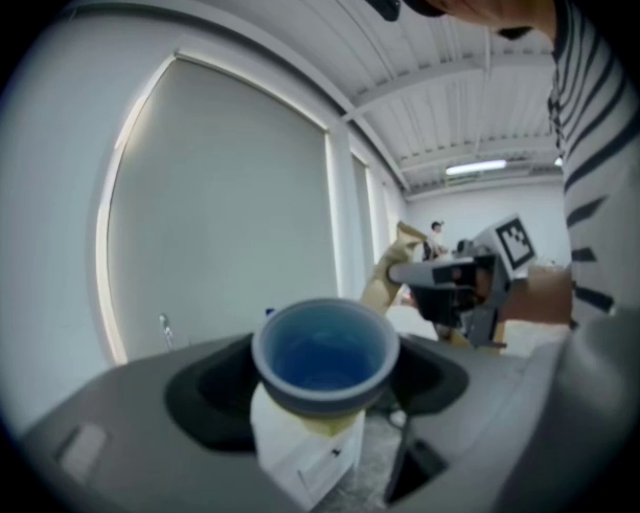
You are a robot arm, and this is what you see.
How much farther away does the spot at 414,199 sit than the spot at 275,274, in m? 2.58 metres
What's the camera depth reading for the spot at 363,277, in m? 1.45 metres
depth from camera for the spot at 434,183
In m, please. 3.24 metres
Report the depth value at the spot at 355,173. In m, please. 1.85 metres
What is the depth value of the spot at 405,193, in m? 3.50 metres
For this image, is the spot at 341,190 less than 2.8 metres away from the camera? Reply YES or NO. YES
